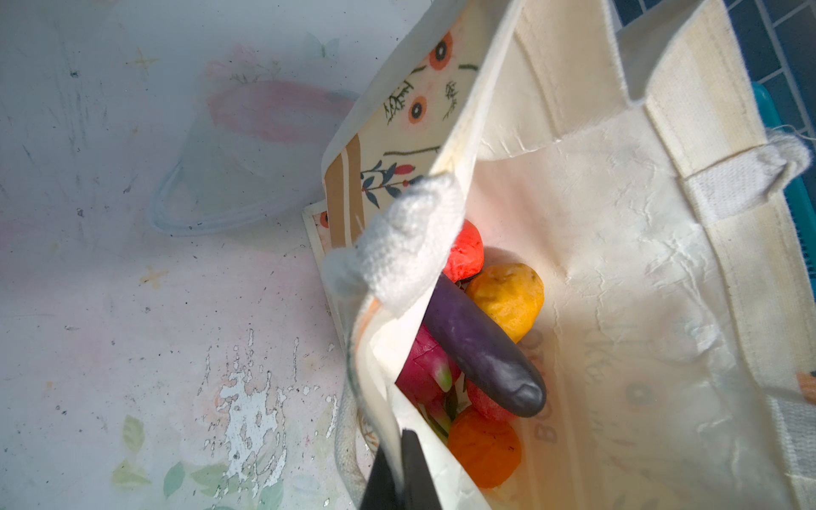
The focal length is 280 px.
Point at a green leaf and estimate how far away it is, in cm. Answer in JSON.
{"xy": [134, 427], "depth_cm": 26.5}
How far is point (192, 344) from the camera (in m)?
0.286
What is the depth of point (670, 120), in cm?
16.9
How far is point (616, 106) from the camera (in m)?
0.106
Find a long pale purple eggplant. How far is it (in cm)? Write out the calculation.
Position in the image: (491, 360)
Endpoints: (461, 369), (503, 331)
Apparent size = √((503 - 461)² + (369 - 331)²) = 57 px
True size ≈ 4.1 cm
Distance = focal length × true size / apparent size = 280 × 4.1 / 57 = 20.1 cm
